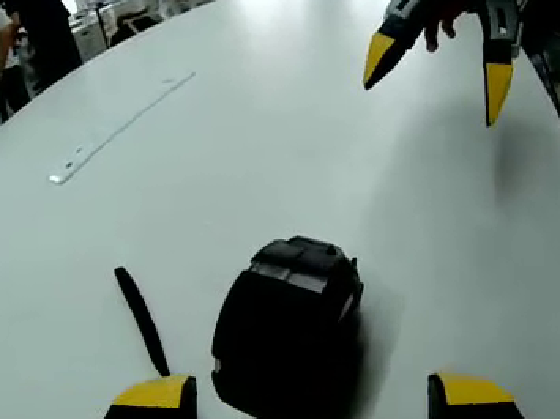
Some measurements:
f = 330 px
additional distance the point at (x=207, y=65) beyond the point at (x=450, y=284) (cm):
40.1
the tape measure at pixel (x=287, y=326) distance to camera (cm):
12.3
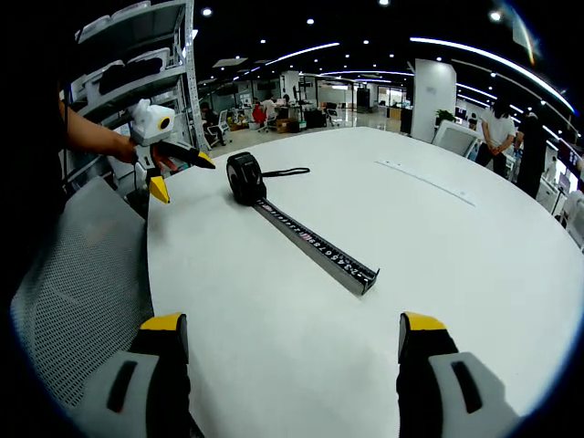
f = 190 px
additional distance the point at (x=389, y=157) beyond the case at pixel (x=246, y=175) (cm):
22.0
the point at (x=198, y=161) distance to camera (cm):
33.5
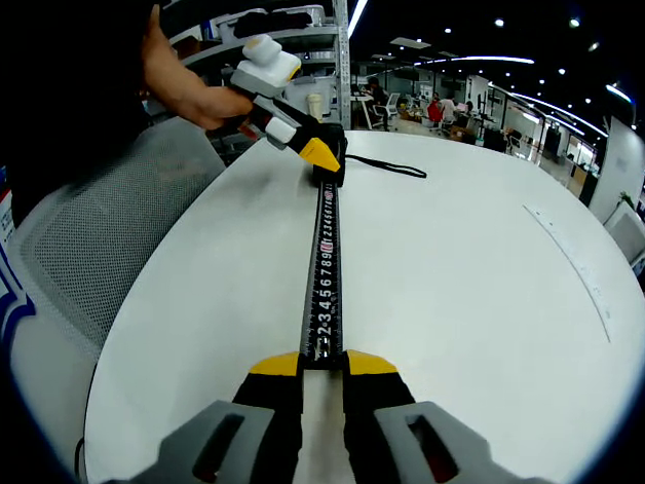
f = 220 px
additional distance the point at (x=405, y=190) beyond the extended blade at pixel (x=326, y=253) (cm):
11.0
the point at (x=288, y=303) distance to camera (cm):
15.9
